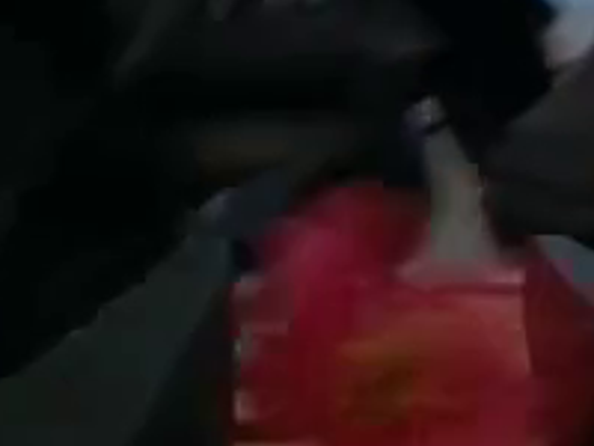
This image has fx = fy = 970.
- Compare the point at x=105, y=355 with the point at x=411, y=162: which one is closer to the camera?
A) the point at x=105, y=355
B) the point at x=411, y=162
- A)
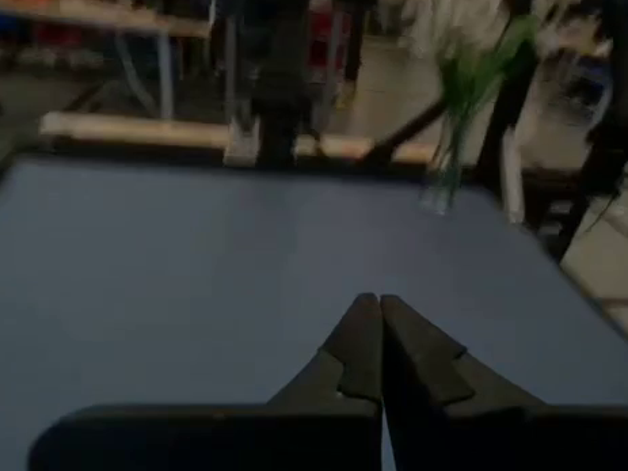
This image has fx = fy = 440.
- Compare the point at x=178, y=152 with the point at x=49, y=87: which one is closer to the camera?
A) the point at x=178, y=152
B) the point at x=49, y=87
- A)
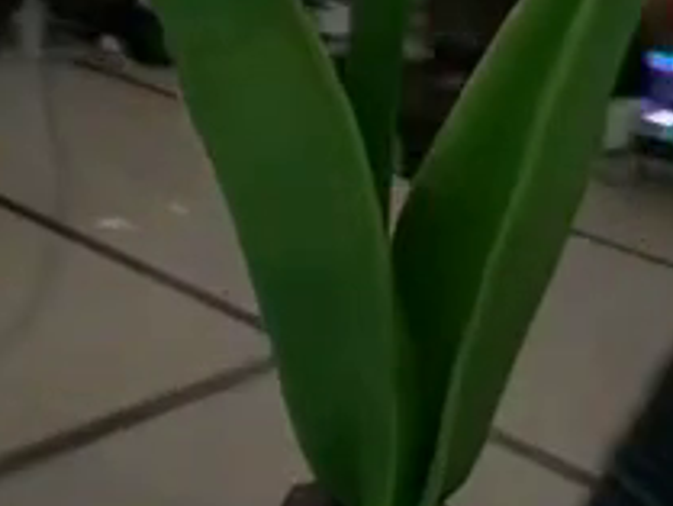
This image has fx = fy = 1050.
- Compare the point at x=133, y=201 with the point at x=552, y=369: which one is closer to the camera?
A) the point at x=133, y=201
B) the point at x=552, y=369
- B)
